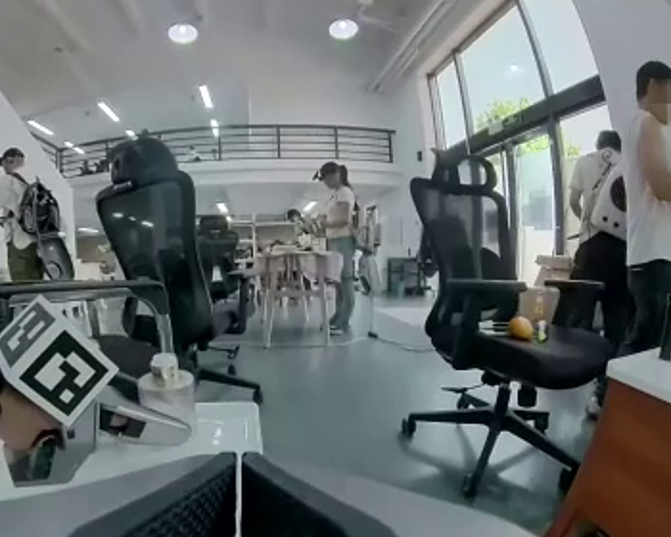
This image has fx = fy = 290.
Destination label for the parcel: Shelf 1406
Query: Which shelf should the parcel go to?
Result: Shelf 1406
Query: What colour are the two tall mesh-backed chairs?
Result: Black
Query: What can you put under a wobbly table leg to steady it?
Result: A folded piece of cardboard
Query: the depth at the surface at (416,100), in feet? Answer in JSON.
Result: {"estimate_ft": 18.0}
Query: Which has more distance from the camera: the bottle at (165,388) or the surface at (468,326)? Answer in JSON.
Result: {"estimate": "surface at (468,326)"}
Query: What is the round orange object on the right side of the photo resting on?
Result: The seat of an office chair
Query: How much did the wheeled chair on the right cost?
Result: Can't tell from the photo
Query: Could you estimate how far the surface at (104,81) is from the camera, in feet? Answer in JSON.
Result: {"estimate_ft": 14.9}
